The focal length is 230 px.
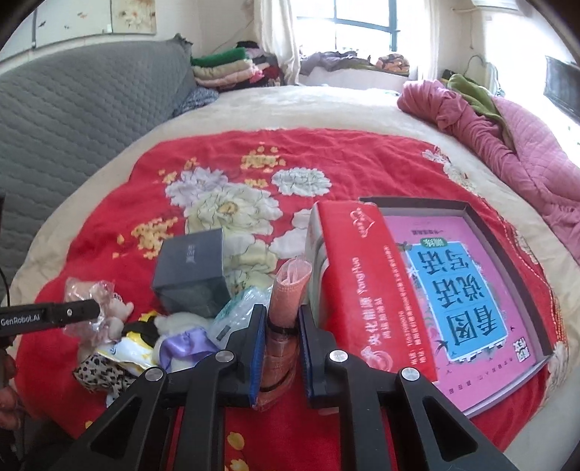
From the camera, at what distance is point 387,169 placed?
0.461m

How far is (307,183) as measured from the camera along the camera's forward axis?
414 millimetres

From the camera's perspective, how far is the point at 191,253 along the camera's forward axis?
0.218 m

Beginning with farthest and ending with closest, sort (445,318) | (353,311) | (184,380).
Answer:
(445,318)
(353,311)
(184,380)

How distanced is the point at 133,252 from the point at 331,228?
28.9 centimetres

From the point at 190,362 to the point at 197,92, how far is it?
170.1cm

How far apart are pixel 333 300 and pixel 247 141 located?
0.508 meters

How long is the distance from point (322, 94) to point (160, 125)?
914mm

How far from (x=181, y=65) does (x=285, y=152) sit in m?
1.402

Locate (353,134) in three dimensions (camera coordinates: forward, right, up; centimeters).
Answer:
(58.9, 17.6, 28.3)

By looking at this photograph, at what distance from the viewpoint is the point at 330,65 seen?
2.170 m

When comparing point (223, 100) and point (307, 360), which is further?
point (223, 100)

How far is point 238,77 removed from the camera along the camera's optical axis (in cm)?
147.4

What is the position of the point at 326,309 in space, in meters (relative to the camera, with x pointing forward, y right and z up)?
(0.153, 0.025, -0.051)

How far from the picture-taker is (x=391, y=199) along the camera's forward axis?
0.328m

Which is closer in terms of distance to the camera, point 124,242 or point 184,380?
point 184,380

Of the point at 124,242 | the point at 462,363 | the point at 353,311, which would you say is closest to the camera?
the point at 353,311

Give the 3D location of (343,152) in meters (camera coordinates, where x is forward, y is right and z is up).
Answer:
(0.511, 0.124, 0.196)

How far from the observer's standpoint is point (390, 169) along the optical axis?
1.494ft

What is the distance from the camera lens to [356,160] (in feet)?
1.595

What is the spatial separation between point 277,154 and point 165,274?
1.274 ft

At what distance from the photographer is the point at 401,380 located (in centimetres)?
6.1
